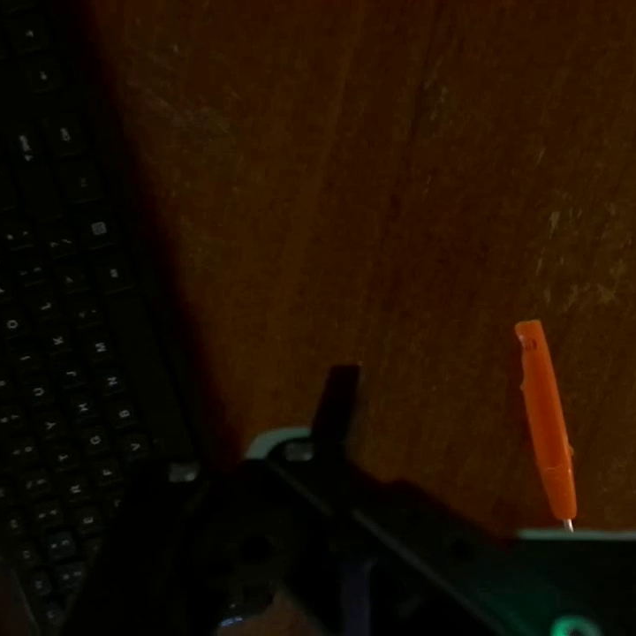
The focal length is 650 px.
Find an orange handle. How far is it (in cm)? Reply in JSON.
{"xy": [541, 391], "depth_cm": 31.6}
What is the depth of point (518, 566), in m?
0.08
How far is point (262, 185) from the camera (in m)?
0.34
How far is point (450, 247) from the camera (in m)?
0.35
